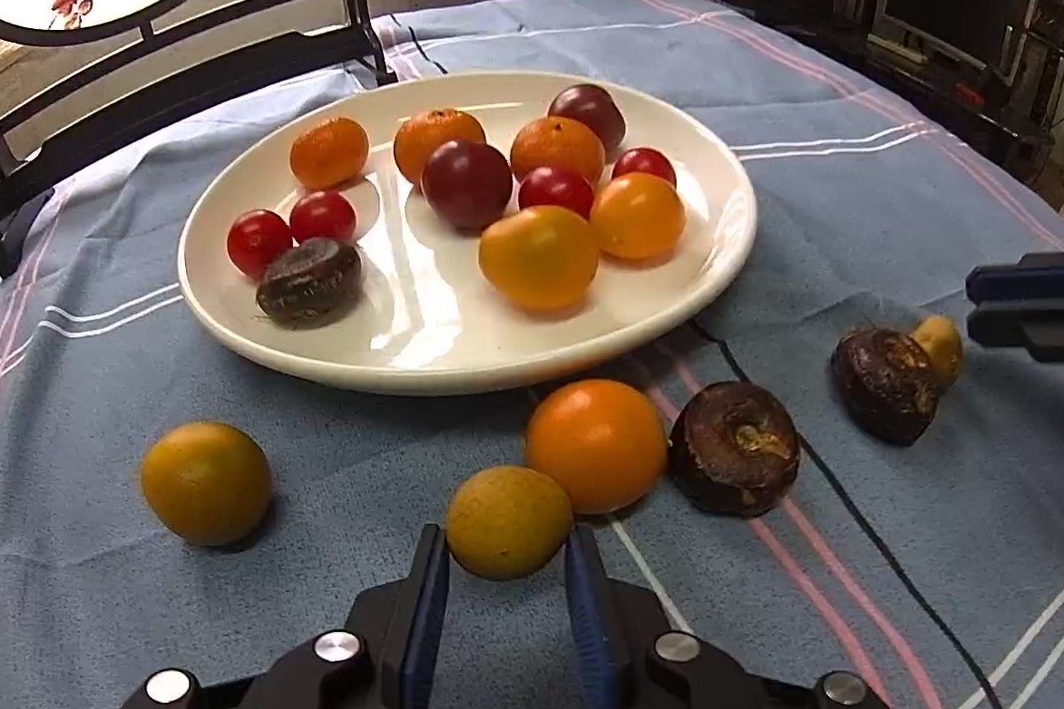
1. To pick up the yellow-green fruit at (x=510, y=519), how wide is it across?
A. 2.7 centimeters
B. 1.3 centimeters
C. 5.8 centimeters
A. 2.7 centimeters
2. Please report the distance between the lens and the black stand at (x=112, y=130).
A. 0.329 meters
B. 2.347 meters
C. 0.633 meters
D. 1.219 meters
A. 0.329 meters
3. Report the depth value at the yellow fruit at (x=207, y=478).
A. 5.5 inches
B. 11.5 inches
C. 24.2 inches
A. 5.5 inches
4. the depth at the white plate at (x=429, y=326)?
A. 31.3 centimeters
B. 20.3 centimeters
B. 20.3 centimeters
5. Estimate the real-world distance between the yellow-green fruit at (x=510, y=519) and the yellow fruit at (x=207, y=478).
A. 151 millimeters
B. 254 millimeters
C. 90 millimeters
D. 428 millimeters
C. 90 millimeters
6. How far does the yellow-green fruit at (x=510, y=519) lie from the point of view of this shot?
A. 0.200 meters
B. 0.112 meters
B. 0.112 meters
